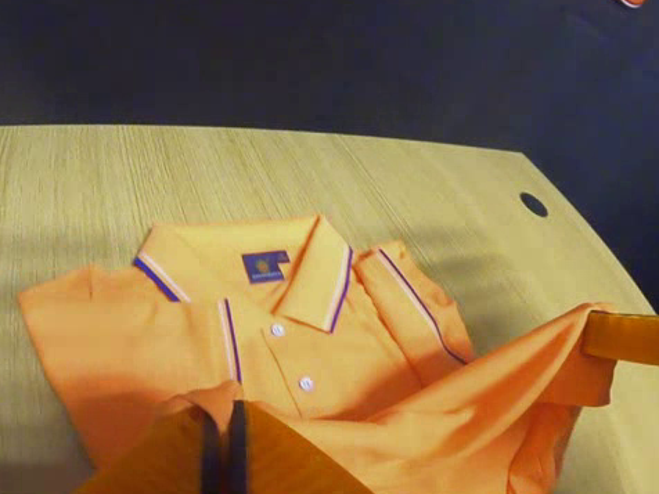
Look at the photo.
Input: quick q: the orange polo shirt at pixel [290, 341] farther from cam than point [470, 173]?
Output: No.
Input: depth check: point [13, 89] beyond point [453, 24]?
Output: No.
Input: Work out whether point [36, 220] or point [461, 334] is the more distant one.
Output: Point [461, 334].
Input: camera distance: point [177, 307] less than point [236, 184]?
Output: Yes.
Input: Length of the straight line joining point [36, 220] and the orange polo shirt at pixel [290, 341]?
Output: 22.2 centimeters.
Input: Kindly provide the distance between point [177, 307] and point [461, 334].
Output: 23.9 centimeters.
